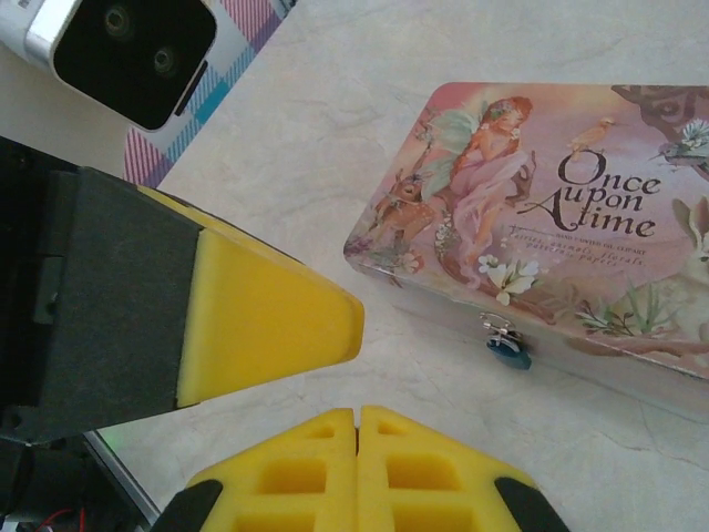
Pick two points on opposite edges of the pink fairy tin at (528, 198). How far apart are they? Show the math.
Real span ~ 20.3 cm
Endpoints: (526, 365), (530, 84)
Span in the image = sqrt((530 - 526)**2 + (365 - 84)**2) = 281 px
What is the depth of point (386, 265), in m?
0.300
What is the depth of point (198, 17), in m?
0.128
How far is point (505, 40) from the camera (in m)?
0.479
